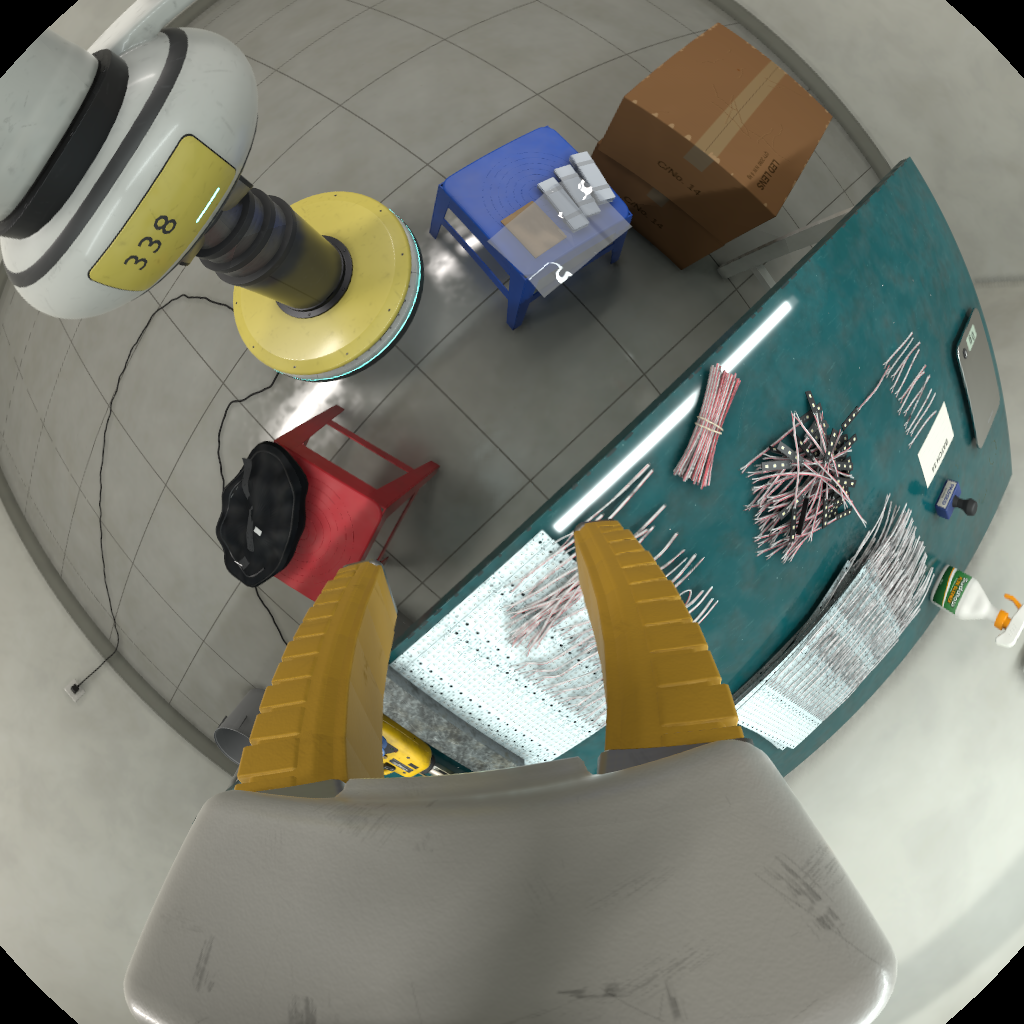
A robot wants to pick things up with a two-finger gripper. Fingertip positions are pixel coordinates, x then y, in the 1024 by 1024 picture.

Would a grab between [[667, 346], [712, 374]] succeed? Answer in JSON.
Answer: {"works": false, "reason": "finger_hits_object"}

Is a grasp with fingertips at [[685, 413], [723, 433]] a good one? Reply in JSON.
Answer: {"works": true}

